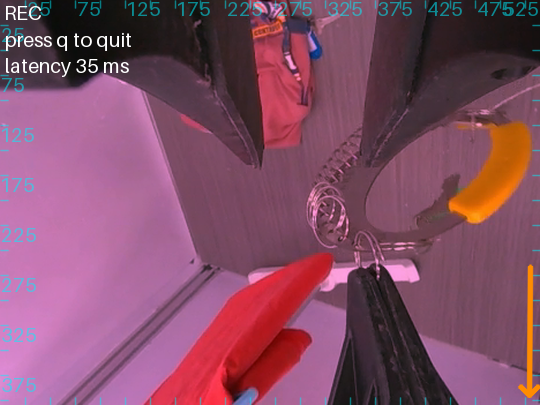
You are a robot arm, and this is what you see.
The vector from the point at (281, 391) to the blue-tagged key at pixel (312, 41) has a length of twenty-three inches.
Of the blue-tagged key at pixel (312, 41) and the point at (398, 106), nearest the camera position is the point at (398, 106).
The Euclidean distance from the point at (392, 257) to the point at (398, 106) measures twenty-five inches.
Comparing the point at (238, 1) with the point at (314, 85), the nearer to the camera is the point at (238, 1).
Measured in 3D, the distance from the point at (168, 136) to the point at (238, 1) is thirty-one inches.
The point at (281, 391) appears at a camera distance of thirty-one inches.
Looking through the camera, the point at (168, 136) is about thirty-four inches away.
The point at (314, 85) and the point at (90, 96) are fifteen inches apart.
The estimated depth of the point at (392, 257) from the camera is twenty-eight inches.
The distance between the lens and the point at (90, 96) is thirty-one inches.
